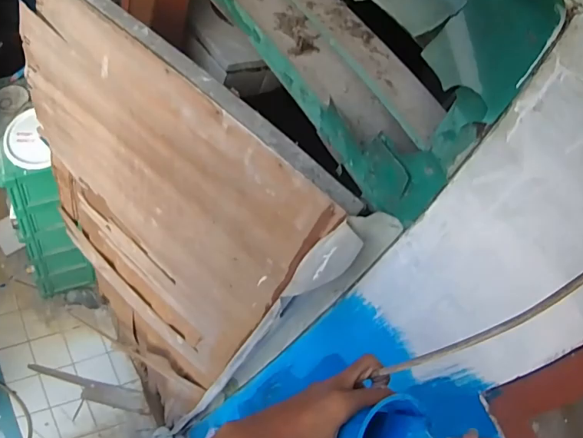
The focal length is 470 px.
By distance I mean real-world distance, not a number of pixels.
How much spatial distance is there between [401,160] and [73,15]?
649 millimetres

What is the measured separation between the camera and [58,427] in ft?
6.711

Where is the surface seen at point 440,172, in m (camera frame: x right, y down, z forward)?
(0.175, -0.050, 0.531)

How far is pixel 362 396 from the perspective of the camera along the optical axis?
1.272 ft

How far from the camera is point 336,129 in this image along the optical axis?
666 millimetres

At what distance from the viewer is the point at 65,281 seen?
2329 mm

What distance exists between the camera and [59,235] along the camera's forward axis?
78.44 inches

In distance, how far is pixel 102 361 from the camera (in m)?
2.305

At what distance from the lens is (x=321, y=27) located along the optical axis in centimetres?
62.3

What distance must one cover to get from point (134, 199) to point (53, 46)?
14.87 inches

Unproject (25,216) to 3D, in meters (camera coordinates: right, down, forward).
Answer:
(-1.117, 0.004, 1.767)

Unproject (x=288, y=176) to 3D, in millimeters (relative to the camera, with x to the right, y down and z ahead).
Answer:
(-3, -57, 648)

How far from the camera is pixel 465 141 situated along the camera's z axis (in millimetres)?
490

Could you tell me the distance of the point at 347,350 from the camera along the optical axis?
807 mm

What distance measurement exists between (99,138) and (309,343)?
0.607 meters

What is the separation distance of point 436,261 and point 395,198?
0.097 meters
